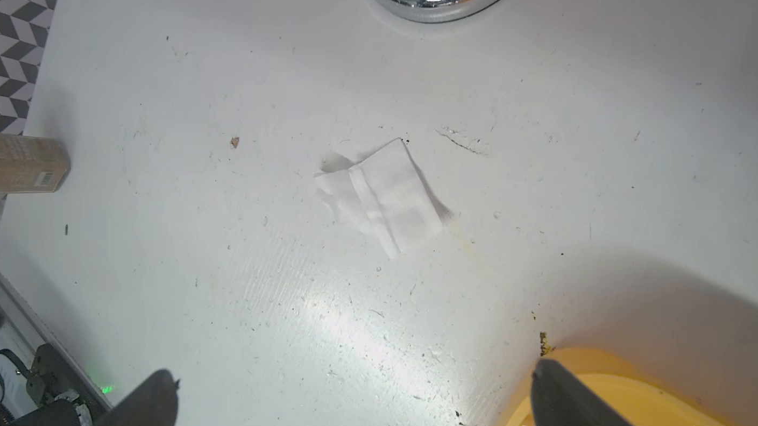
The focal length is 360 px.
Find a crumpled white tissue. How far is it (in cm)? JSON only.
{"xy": [385, 195], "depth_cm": 27.6}
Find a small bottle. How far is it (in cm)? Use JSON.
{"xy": [11, 163], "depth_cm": 39.6}
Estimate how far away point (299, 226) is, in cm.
30.6
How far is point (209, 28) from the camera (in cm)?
35.3
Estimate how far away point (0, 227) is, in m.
0.518
